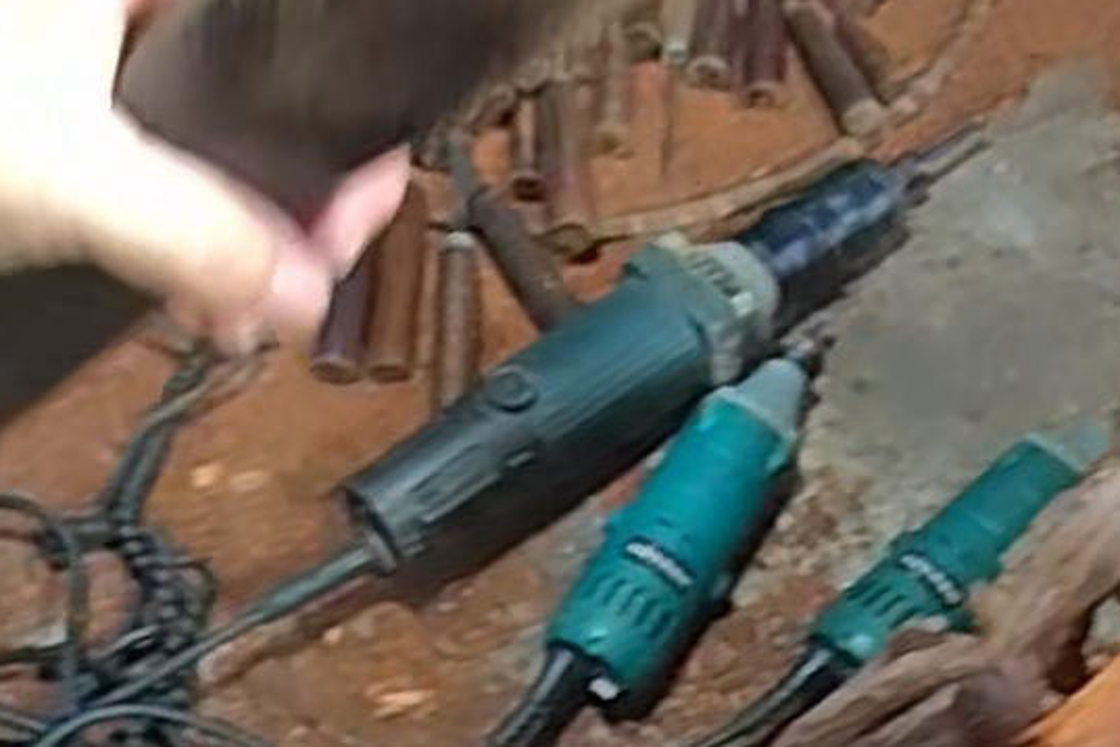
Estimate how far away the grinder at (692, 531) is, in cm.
73.1
